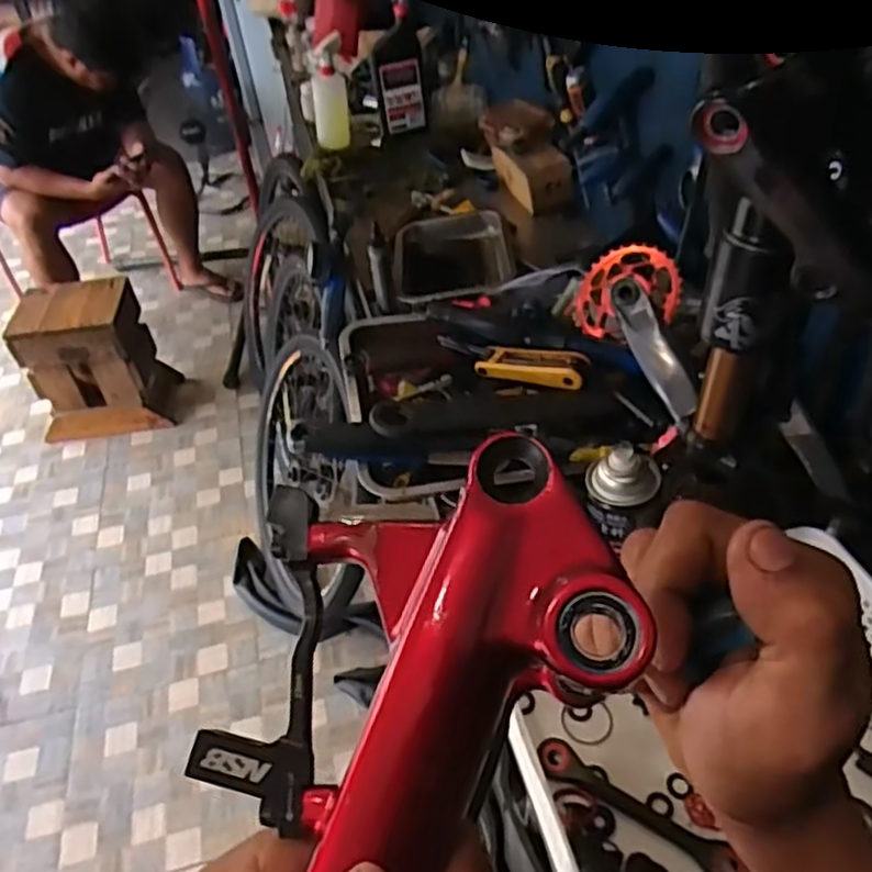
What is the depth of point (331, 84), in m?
1.581
